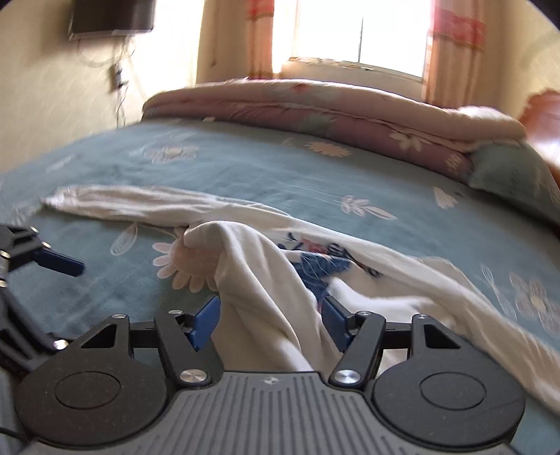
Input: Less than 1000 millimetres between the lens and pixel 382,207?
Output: Yes
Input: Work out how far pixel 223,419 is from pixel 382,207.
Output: 509 millimetres
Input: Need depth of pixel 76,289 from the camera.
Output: 270 millimetres
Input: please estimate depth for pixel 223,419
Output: 43 millimetres
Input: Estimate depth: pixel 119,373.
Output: 52 millimetres
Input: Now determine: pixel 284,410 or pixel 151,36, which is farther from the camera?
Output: Pixel 151,36
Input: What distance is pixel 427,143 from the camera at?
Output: 747 millimetres
